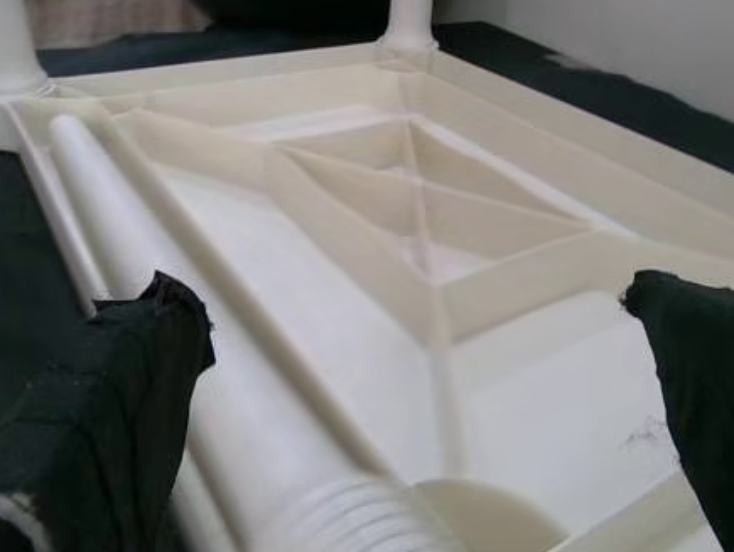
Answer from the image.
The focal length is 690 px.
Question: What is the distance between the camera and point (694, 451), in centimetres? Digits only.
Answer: 8.6

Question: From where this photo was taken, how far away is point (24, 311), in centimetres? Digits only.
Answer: 29.9

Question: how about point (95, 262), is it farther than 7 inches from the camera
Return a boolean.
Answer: True

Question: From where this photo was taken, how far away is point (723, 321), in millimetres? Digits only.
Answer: 81

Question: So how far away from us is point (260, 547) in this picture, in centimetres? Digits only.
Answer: 15.1

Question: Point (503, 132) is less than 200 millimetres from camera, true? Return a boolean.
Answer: False

